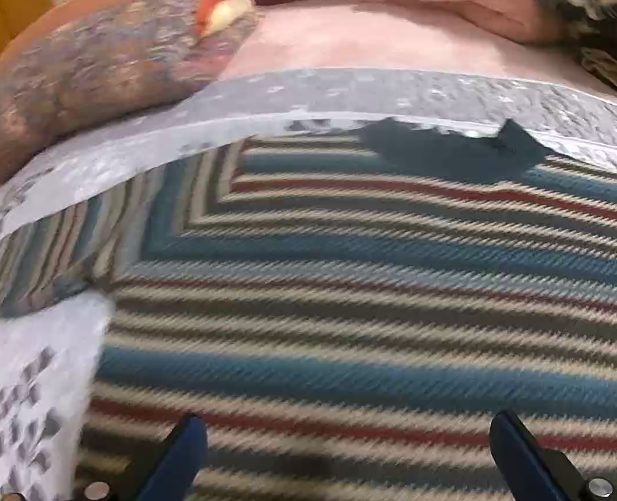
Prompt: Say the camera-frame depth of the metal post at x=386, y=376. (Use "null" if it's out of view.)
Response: null

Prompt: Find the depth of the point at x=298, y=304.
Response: 23.5 centimetres

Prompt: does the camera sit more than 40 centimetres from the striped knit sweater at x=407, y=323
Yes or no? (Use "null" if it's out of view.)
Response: no

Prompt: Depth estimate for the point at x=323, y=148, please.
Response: 33.4 centimetres

